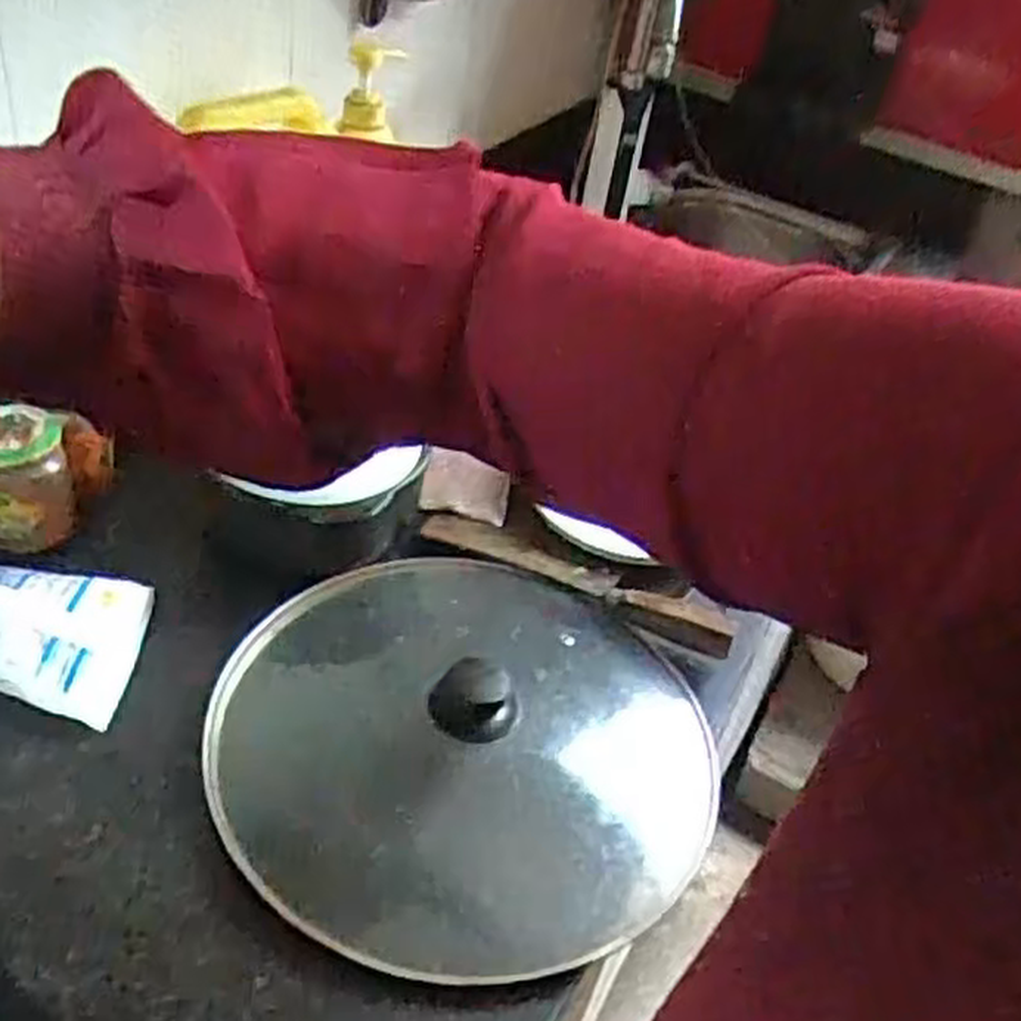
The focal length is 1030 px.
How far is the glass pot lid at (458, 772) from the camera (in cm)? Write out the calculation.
Opposite edges: (202, 772), (718, 772)
True size ≈ 34.5 cm
Size in pixels = 718 - 202 = 516 px
Distance = focal length · true size / size in pixels = 1030 · 34.5 / 516 = 68.9 cm
